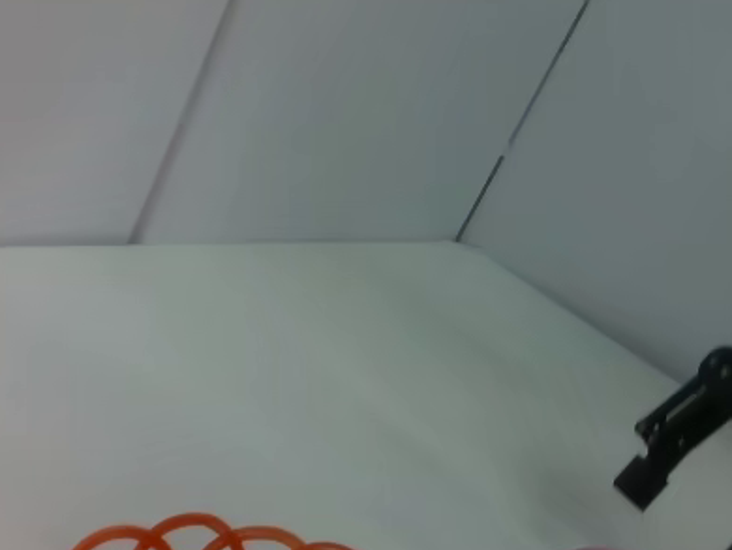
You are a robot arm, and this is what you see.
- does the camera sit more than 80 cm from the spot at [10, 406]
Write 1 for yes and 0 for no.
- 0
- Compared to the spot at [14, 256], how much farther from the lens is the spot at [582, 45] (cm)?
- Approx. 33.7 cm.
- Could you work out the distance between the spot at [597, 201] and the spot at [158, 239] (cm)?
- Approx. 38.3 cm.
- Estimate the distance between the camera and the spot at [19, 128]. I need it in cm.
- Approx. 52.3 cm.
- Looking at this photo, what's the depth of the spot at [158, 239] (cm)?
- Approx. 63.8 cm.
